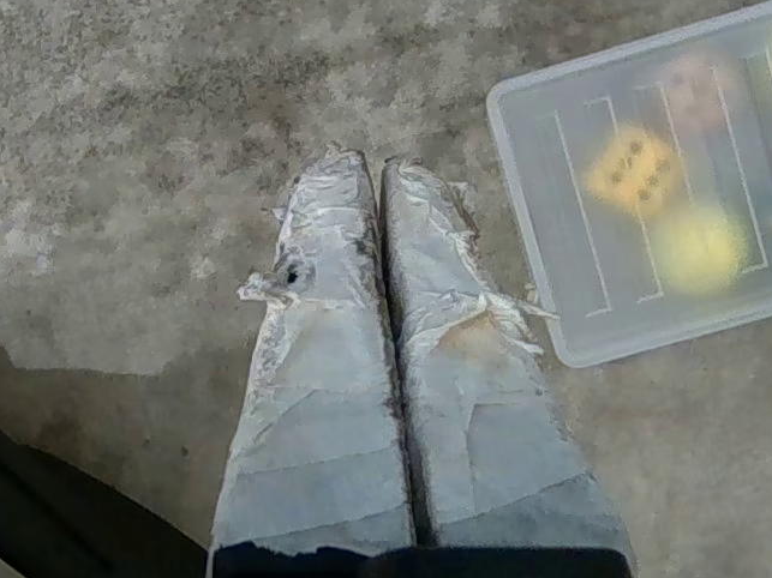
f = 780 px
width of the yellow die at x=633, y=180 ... 5.3 cm
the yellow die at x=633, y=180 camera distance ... 49.9 cm
